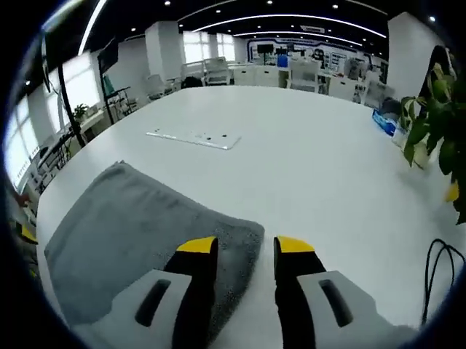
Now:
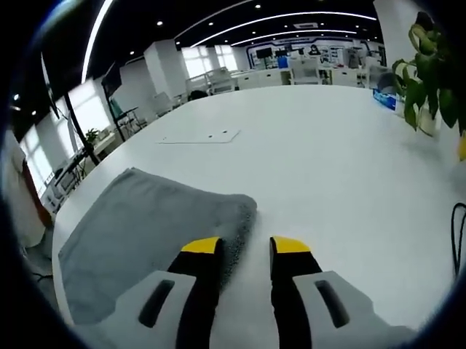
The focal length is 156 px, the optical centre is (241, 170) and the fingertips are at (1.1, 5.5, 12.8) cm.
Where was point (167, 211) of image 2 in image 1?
[165, 225]
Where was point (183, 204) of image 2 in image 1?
[182, 219]
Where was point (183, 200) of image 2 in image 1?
[183, 214]
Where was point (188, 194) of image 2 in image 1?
[188, 208]
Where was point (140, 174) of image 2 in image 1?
[131, 172]
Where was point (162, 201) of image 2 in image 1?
[159, 212]
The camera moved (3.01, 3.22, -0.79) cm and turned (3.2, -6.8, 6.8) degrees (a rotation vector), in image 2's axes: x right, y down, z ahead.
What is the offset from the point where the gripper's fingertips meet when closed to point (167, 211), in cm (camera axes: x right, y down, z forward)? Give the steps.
Match in image 1: (165, 225)
Lens distortion: too large to triangulate
Estimated depth ≈ 17.0 cm
Right of the camera ≈ -9.0 cm
Down from the camera ≈ 5.0 cm
Offset = (right, down, depth) − fingertips = (-9.0, 5.0, 17.0) − (1.1, 5.5, 12.8) = (-10.1, -0.5, 4.2) cm
Between the fingers? no
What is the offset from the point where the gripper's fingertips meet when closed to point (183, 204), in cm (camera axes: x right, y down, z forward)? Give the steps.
Match in image 1: (182, 219)
Lens distortion: too large to triangulate
Estimated depth ≈ 17.2 cm
Right of the camera ≈ -6.9 cm
Down from the camera ≈ 4.1 cm
Offset = (right, down, depth) − fingertips = (-6.9, 4.1, 17.2) − (1.1, 5.5, 12.8) = (-8.0, -1.4, 4.4) cm
Between the fingers? no
